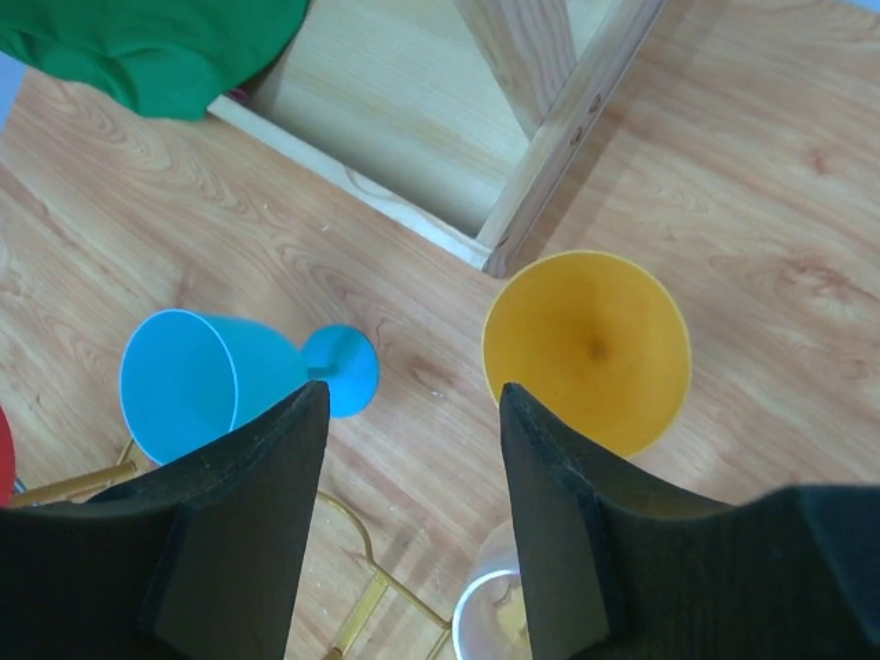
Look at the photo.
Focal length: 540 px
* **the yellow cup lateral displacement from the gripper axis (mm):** right by 90
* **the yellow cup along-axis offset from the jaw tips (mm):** 112
